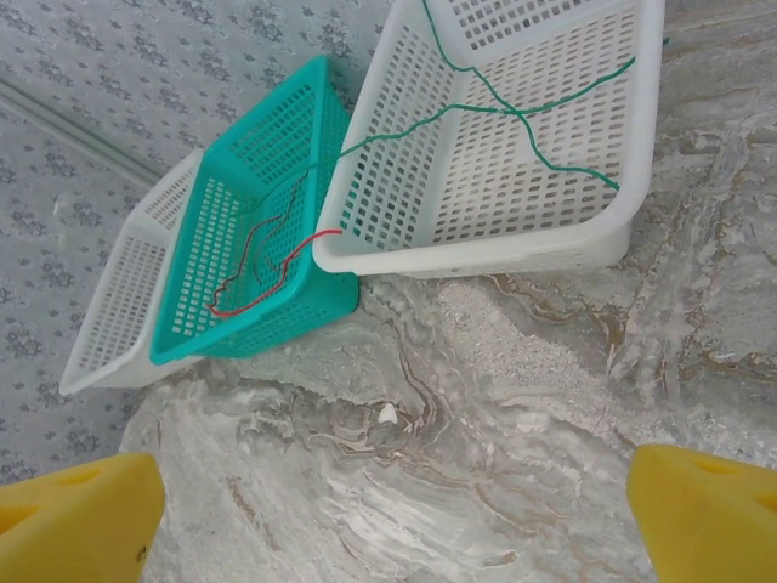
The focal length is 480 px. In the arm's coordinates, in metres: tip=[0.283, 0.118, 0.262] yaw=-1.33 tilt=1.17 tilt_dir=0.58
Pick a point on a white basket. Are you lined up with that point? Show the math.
White basket: pixel (452, 199)
Spot straight below the gripper: (679, 559)
Offset right in the image ≈ -0.096 m
Offset up in the image ≈ 0.316 m
Image right, in the arm's axes = (cos(yaw), sin(yaw)) = (cos(-1.33), sin(-1.33)) = (0.238, -0.971)
Image up, in the arm's axes = (-sin(yaw), cos(yaw)) = (0.971, 0.238)
Move = offset right × image right + offset up × image up = -0.096 × (0.238, -0.971) + 0.316 × (0.971, 0.238) = (0.284, 0.168) m
New position = tip + move = (0.283, 0.118) + (0.284, 0.168) = (0.567, 0.286) m
Length of the move = √(0.284² + 0.168²) = 0.330 m
Lined up (within 0.02 m)? 0.330 ≥ 0.02, so no
